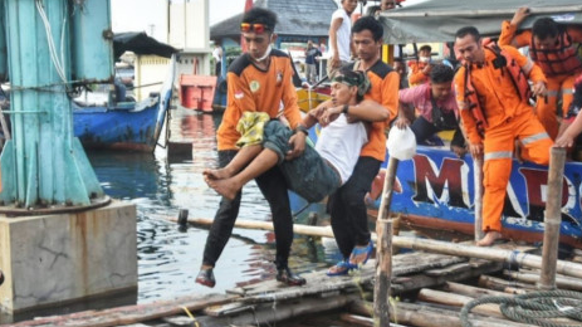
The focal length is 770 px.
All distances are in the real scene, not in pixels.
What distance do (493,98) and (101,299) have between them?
411 cm

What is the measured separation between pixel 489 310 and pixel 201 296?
1.91 meters

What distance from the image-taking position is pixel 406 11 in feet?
33.0

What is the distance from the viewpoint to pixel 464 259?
6.69m

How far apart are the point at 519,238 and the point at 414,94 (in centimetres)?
201

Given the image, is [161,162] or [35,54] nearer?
[35,54]

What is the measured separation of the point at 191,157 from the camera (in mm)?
19138

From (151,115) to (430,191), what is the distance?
12.4 metres

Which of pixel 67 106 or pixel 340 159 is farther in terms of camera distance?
pixel 67 106

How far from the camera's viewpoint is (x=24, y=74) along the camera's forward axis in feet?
21.8

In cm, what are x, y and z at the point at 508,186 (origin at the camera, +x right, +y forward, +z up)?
(243, 880, -26)

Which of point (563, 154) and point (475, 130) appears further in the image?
point (475, 130)

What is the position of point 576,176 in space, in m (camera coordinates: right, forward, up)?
(2.96, 8.18, -0.13)

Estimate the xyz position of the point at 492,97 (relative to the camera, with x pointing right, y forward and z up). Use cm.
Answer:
(190, 741, 63)

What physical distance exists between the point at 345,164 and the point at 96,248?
266 centimetres

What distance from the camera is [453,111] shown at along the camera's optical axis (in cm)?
871

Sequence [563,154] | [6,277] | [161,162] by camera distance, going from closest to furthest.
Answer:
[563,154]
[6,277]
[161,162]

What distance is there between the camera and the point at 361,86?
5.62 metres

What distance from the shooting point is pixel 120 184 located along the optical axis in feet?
50.2

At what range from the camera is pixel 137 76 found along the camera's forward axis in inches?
1570

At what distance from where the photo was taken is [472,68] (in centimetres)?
742

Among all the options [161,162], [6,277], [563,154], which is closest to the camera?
[563,154]

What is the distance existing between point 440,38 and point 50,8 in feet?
16.0
